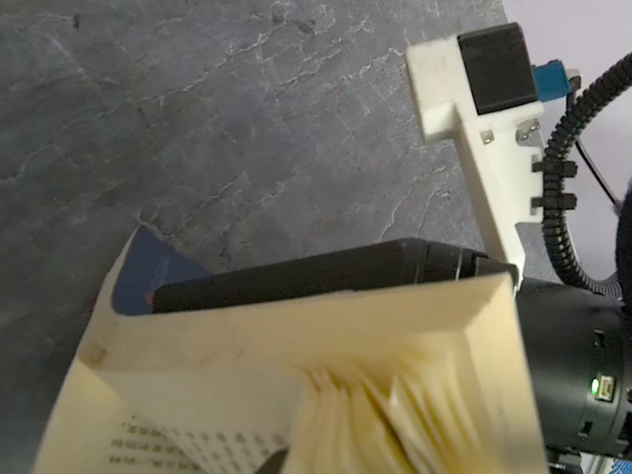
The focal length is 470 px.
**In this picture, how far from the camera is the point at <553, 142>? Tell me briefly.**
16.3 centimetres from the camera.

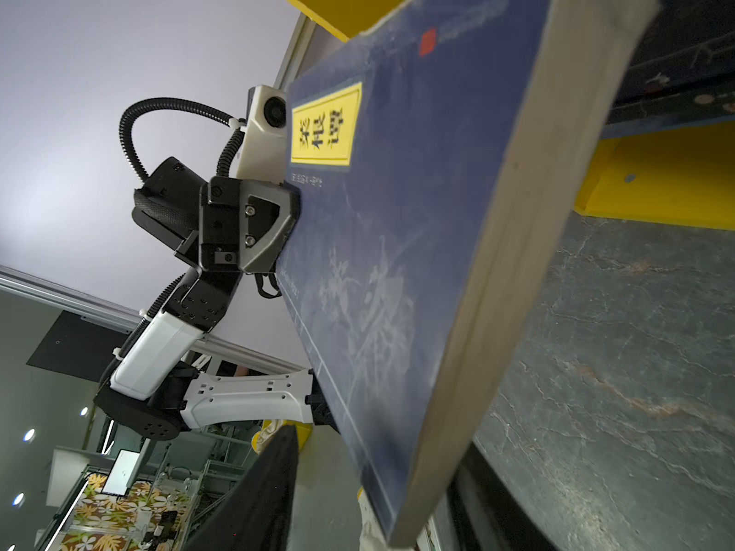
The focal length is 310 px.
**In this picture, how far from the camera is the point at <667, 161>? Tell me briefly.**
27.8 centimetres from the camera.

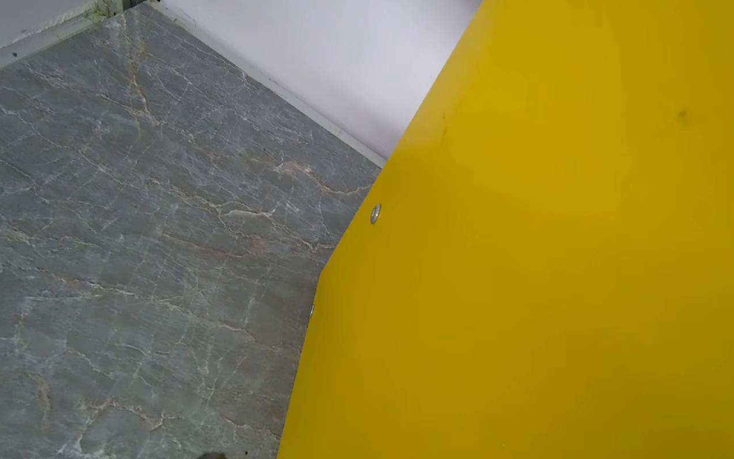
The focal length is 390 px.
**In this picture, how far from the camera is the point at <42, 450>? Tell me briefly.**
22.3 centimetres from the camera.

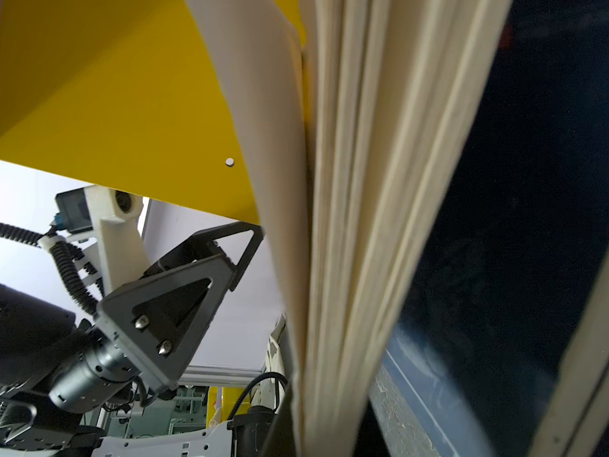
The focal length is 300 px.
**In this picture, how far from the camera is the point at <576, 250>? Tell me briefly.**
6.4 centimetres from the camera.

